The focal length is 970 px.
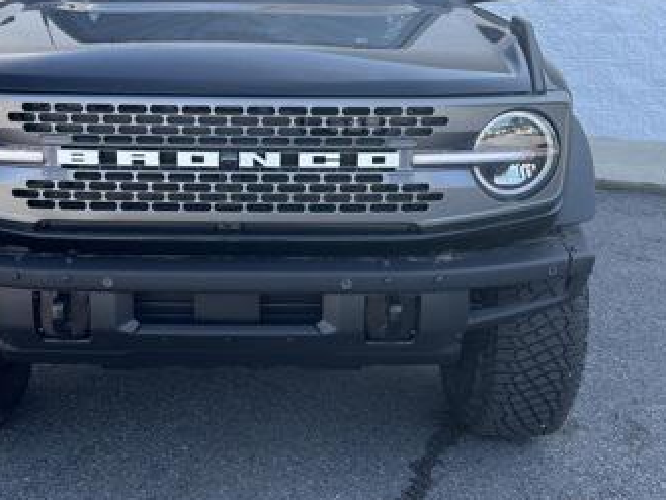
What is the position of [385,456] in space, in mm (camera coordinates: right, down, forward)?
(167, 667, 3191)

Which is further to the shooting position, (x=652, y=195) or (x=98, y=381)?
(x=652, y=195)

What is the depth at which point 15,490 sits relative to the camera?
2884 millimetres

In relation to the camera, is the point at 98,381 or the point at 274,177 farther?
the point at 98,381

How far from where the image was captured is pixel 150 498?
9.45 feet

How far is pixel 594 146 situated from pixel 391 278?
6352mm

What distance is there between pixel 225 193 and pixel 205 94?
254 millimetres

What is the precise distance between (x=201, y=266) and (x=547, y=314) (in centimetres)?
110

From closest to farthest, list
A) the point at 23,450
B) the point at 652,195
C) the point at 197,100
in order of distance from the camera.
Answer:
the point at 197,100 < the point at 23,450 < the point at 652,195

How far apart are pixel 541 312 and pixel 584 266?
220 millimetres

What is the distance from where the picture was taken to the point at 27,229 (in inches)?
95.5

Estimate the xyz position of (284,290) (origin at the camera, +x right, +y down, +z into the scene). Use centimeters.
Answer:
(-12, 10, 240)

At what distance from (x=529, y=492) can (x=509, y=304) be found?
0.69 meters

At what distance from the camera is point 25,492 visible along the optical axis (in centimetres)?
288

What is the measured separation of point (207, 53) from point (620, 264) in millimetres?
3581

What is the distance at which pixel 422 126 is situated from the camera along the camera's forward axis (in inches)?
97.0

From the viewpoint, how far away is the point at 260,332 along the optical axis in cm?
245

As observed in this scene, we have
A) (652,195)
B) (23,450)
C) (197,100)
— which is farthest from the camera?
(652,195)

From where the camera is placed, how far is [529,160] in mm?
2582

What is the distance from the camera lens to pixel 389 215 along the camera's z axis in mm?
2496

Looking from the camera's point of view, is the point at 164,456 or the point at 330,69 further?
the point at 164,456

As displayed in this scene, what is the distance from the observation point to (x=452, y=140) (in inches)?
98.9

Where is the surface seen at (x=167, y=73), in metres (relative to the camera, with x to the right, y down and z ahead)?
(-0.42, -0.44, 2.40)
